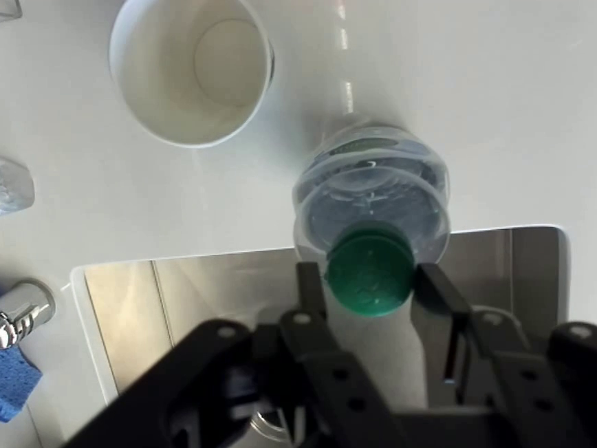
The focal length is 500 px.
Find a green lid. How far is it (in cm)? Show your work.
Pixel: (371, 275)
Opposite edges: (365, 315), (373, 228)
Span in the image = √((373 − 365)² + (315 − 228)²) = 87 px
Physical span ≈ 3.1 cm
Depth = focal length × physical span / span in the image = 500 × 3.1 / 87 = 17.8 cm
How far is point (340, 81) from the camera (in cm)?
36.5
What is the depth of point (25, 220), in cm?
44.7
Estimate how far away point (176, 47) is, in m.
0.34
